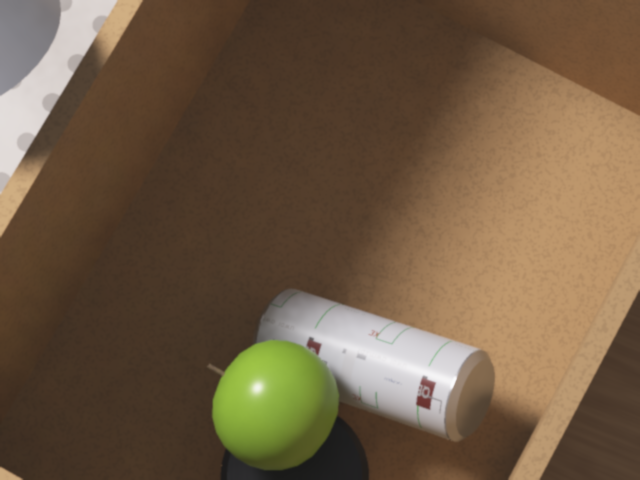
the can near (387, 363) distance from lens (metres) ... 1.14
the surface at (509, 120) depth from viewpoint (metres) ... 1.26
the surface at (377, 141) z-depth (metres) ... 1.26
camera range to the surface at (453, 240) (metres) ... 1.24
